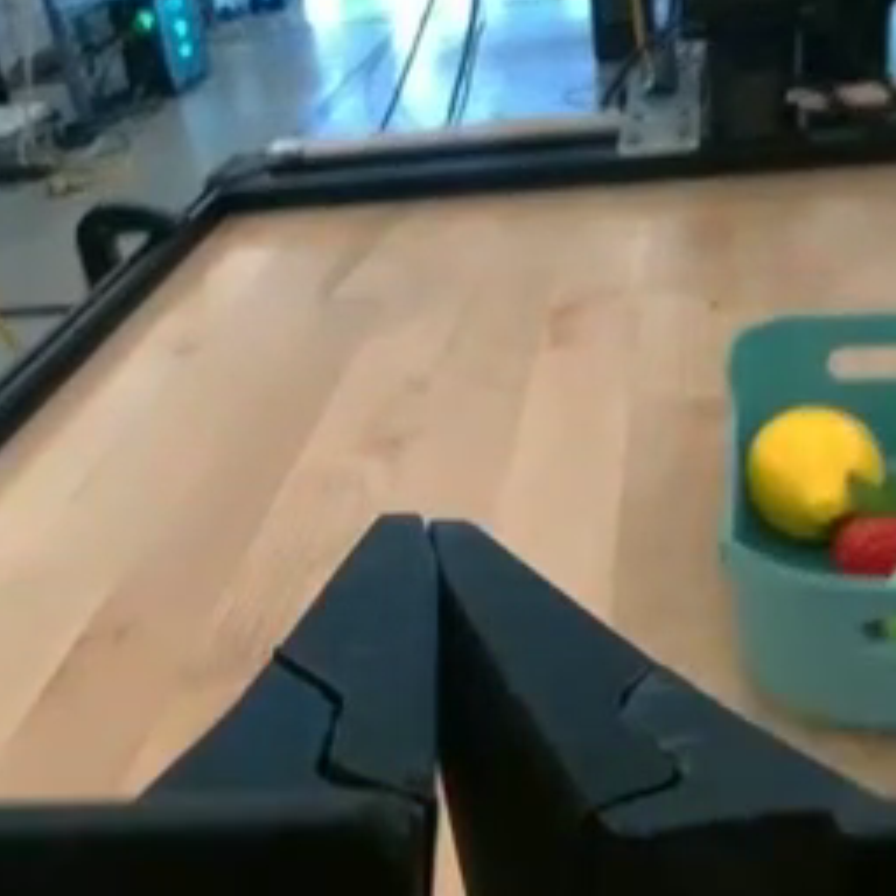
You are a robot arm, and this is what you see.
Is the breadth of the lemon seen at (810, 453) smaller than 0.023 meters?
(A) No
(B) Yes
(A)
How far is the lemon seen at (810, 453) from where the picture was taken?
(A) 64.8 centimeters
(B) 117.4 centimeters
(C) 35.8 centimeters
(C)
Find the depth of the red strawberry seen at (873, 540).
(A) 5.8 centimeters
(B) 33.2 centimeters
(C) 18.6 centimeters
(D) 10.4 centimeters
(B)
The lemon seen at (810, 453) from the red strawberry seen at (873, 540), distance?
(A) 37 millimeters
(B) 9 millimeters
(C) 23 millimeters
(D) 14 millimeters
(A)
